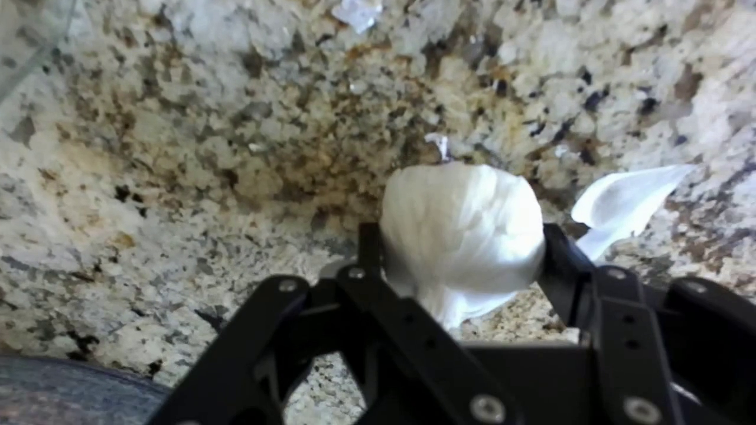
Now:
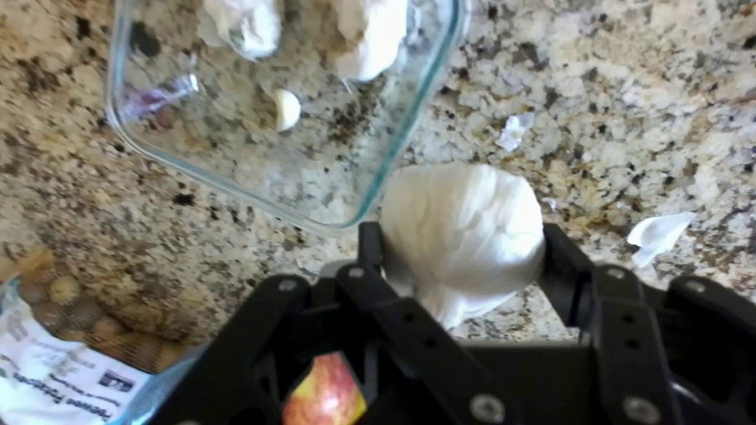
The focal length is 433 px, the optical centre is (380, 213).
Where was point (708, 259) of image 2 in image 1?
[693, 249]
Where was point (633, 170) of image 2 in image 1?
[588, 83]
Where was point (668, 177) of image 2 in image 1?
[648, 100]
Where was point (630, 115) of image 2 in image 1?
out of view
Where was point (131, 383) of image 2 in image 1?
out of view
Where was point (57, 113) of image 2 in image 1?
out of view
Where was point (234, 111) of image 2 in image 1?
out of view
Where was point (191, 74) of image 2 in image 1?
out of view
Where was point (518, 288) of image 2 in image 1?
moved
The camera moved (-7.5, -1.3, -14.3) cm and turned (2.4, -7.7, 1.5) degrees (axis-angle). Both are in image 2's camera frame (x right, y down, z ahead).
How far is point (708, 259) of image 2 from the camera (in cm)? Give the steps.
Match in image 1: (693, 249)
Lens distortion: small
With the camera's turn undone = (693, 249) rotated by (-2.4, 7.7, -1.5) degrees = (795, 263)
Shift in x = 795 − 708 = 87 px
Pixels from centre = 795 − 380 = 415 px
Depth = (focal length × move right − pixels from centre × move ahead) / shift = (433 × (-7.5) − 415 × (-14.3)) / 87 = (-3247.5 − (-5934.5)) / 87 = 2687 / 87 = 30.9 cm
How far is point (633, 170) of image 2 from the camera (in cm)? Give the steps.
Match in image 1: (588, 83)
Lens distortion: small
With the camera's turn undone = (588, 83) rotated by (-2.4, 7.7, -1.5) degrees = (658, 87)
Shift in y = 87 − 170 = -83 px
Pixels from centre = 87 − 213 = -126 px
Depth = (focal length × move down − pixels from centre × move ahead) / shift = (433 × (-1.3) − (-126) × (-14.3)) / (-83) = (-562.9 − 1801.8) / (-83) = -2364.7 / (-83) = 28.5 cm
